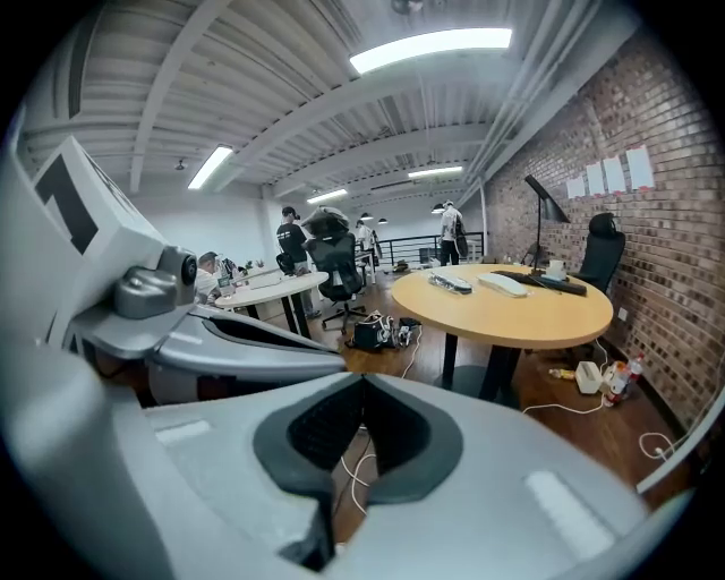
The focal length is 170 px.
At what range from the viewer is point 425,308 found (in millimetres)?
538

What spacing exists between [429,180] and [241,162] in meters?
4.960

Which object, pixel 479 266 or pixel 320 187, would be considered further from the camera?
pixel 320 187

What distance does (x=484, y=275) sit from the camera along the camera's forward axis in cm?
69.8

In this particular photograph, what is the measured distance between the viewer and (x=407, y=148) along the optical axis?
2.621m

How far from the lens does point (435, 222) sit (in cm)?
501.3

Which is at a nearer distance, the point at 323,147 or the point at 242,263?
the point at 323,147

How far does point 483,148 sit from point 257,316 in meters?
4.422

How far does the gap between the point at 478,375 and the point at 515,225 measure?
126.61 inches

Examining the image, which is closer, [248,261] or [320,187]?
[248,261]

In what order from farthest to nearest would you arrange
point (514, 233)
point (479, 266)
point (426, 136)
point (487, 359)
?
1. point (514, 233)
2. point (426, 136)
3. point (487, 359)
4. point (479, 266)

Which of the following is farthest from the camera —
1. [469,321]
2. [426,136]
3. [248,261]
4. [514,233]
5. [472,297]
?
[248,261]

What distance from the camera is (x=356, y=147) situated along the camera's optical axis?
289.6cm

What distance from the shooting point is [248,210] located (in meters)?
3.530

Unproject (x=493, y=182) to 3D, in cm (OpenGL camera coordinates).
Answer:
(317.5, 264.4, -322.1)

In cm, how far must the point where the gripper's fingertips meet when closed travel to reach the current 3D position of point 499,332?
39.9

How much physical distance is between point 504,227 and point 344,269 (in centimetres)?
378.6

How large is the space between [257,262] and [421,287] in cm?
370.1

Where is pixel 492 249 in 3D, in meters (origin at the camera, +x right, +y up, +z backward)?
(3.525, 1.111, -4.030)

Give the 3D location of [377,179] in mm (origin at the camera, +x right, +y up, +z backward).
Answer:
(392, 3300, -4585)

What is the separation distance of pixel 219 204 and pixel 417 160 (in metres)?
4.808

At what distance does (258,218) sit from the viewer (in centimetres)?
384.1

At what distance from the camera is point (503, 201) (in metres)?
2.916

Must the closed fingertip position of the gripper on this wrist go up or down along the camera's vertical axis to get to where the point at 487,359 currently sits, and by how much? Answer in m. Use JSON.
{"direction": "down", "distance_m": 0.528}

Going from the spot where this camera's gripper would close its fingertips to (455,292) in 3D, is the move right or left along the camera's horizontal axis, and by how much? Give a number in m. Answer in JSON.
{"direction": "right", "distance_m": 0.368}

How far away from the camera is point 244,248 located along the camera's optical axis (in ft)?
11.580

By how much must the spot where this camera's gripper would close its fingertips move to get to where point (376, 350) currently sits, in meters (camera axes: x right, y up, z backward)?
(0.121, -0.526, -1.468)
